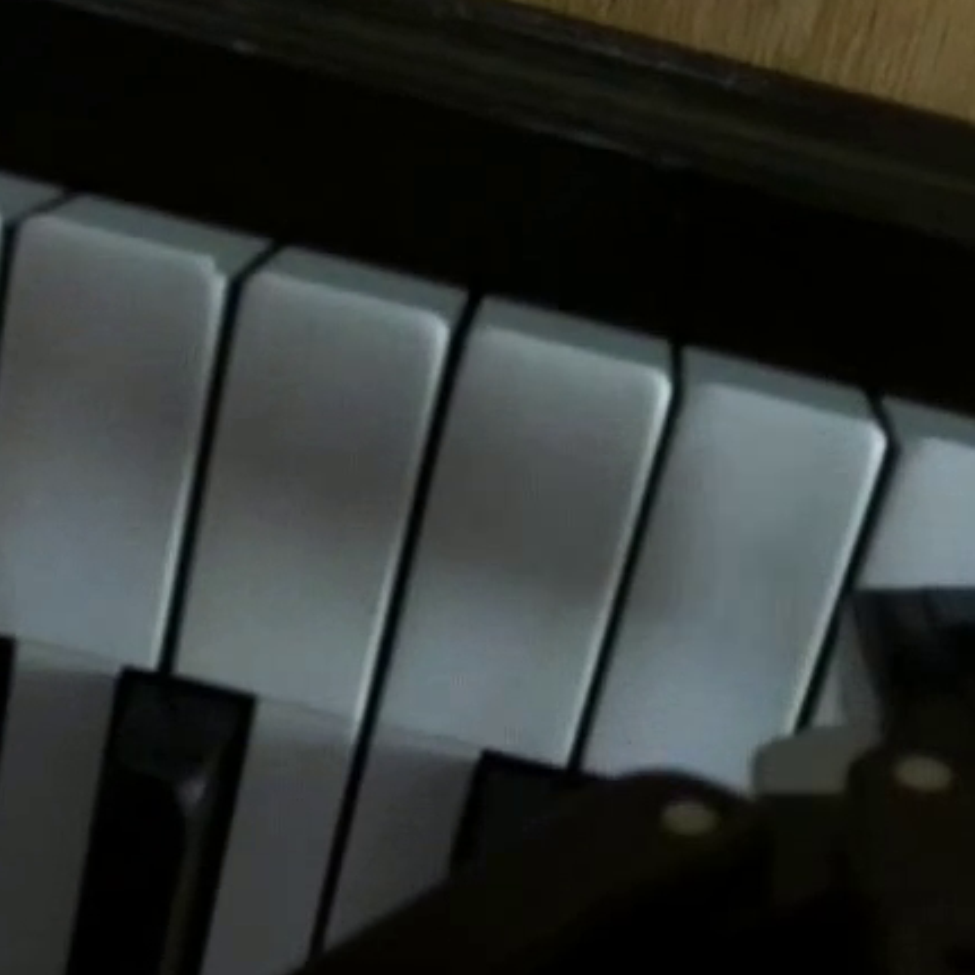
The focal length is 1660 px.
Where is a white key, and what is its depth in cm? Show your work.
Position in the image: (559, 381)
Edge pixels: (400, 618), (596, 666)
Size in pixels = √((596 − 400)² + (666 − 618)²) = 202 px
Real size ≈ 2.2 cm
Depth = focal length × real size / size in pixels = 1660 × 2.2 / 202 = 18.1 cm
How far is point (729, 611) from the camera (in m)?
0.18
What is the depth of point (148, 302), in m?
0.17
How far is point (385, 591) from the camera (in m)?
0.18
